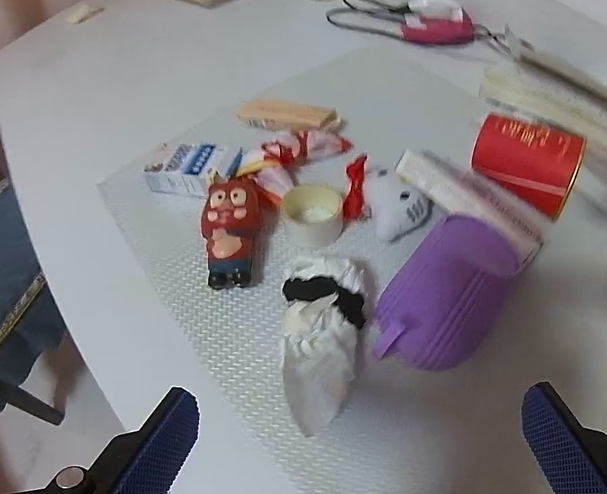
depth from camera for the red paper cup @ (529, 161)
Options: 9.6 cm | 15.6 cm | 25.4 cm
25.4 cm
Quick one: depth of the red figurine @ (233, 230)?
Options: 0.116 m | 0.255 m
0.255 m
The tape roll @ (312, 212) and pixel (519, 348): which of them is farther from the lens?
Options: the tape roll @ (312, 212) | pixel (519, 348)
the tape roll @ (312, 212)
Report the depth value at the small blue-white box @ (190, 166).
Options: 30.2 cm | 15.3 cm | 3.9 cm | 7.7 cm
30.2 cm
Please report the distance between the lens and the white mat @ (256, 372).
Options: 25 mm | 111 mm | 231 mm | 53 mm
231 mm
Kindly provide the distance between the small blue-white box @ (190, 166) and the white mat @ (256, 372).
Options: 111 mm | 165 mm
165 mm
